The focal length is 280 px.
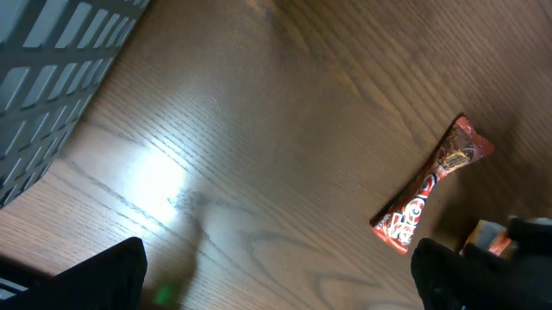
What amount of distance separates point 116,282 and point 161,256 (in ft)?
0.956

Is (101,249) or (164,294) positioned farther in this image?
(164,294)

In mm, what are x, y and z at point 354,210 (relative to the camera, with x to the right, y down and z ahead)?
(98, 70, 357)

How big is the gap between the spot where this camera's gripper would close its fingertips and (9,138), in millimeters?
174

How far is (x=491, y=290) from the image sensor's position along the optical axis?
2.41 inches

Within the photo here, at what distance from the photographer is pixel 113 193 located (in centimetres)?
30.9

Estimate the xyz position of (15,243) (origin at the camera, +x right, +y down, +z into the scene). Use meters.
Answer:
(-0.295, 0.099, 0.312)

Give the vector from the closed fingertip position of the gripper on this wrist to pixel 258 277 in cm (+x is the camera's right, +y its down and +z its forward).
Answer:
(-2.5, 12.8, 27.4)

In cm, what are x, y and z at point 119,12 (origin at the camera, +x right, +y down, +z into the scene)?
(-11.6, -10.5, 20.3)

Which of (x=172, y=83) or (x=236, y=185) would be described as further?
(x=236, y=185)

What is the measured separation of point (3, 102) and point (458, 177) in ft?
1.435

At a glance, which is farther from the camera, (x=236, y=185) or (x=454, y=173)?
(x=454, y=173)

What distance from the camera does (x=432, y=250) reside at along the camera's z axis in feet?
0.273

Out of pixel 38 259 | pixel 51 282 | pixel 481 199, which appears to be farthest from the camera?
pixel 481 199

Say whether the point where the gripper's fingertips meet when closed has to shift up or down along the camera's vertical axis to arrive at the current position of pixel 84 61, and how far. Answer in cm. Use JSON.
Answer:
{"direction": "up", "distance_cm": 10.1}

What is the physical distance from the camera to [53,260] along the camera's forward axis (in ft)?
1.066

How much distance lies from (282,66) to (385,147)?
15.6 cm

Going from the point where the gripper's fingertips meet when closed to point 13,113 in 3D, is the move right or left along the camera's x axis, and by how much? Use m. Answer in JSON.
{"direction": "left", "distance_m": 0.141}

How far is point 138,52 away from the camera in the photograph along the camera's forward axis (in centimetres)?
27.0

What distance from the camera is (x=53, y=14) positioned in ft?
0.423

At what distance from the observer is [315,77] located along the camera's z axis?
11.83 inches

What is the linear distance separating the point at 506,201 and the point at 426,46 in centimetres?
25.4

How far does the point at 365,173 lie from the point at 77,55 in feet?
0.986

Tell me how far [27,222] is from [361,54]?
0.410m

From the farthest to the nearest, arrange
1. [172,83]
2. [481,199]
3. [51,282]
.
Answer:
[481,199], [172,83], [51,282]

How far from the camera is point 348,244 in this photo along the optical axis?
0.372 m

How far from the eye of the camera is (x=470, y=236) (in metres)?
0.388
